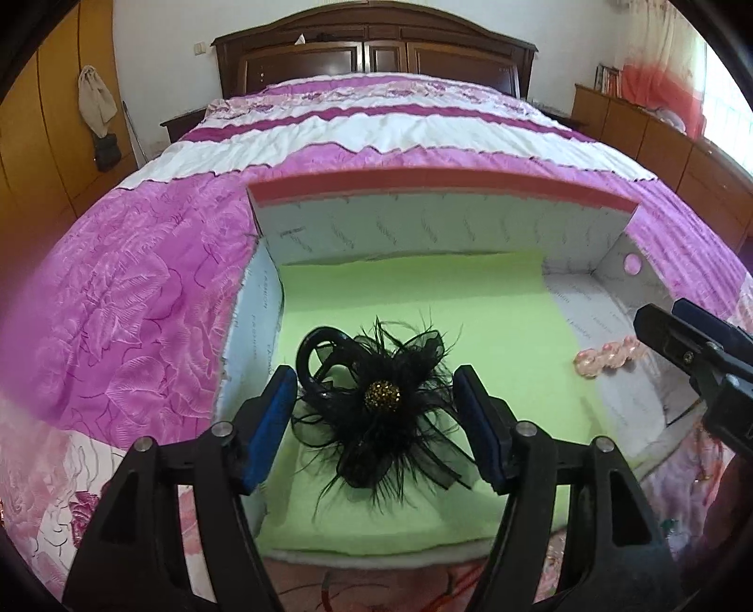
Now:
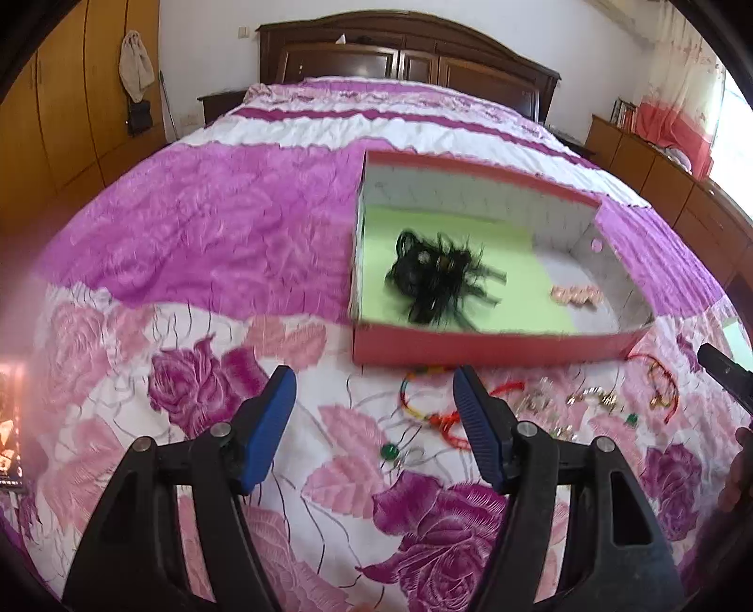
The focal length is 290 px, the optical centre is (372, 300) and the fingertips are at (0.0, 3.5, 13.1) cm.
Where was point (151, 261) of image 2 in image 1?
[62, 369]
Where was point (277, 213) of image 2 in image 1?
[177, 287]
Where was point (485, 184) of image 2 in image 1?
[463, 200]
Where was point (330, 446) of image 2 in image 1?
out of view
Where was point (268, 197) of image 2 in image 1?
[166, 266]
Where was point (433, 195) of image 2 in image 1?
[377, 231]
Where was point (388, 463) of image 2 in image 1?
out of view
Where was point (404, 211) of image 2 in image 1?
[339, 264]
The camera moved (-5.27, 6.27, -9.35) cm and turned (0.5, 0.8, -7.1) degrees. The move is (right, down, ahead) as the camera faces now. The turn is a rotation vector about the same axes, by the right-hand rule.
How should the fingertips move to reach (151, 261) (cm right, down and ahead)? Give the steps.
Same point in image 1: (62, 369)
Lens distortion: too large to triangulate
Depth ≈ 21.4 cm
Right of the camera ≈ -20.8 cm
Down from the camera ≈ -3.7 cm
From the fingertips = (right, down, depth) − fingertips = (-20.8, -3.7, 21.4) − (0.0, 3.5, 13.1) = (-20.8, -7.2, 8.3) cm
Between the fingers? no
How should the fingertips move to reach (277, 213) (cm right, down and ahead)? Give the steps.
Same point in image 1: (177, 287)
Lens distortion: too large to triangulate
Depth ≈ 27.6 cm
Right of the camera ≈ -9.7 cm
Down from the camera ≈ -8.9 cm
From the fingertips = (right, down, depth) − fingertips = (-9.7, -8.9, 27.6) − (0.0, 3.5, 13.1) = (-9.7, -12.4, 14.5) cm
Between the fingers? no
